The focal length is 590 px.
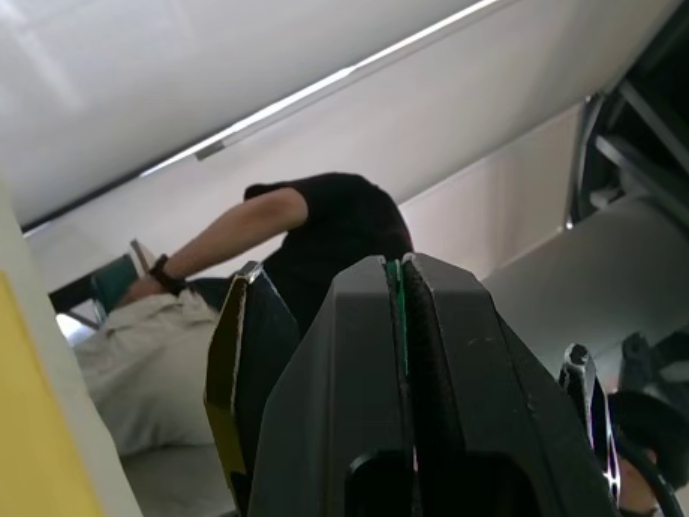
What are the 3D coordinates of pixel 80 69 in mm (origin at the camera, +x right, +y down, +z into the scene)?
(-521, -372, 1125)

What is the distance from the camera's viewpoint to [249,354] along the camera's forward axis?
0.317 feet

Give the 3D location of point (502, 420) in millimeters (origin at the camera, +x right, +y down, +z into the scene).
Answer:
(16, 17, 61)

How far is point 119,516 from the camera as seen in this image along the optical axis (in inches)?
23.27

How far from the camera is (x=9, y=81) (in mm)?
1067

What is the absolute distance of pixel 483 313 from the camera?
7.6 cm

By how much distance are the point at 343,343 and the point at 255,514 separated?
0.021m

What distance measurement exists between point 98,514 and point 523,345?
0.580m

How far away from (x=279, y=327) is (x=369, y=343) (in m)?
0.040

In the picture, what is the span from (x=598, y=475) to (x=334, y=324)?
0.033 meters

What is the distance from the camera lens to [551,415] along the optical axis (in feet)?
0.211

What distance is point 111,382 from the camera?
37.05 inches

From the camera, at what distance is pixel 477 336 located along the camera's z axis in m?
0.071

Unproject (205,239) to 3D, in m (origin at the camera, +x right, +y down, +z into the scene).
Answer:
(-0.246, -0.035, 1.041)

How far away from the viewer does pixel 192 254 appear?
1.037 metres

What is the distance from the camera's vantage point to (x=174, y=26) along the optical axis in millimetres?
1148

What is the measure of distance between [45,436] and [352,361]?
55.4cm
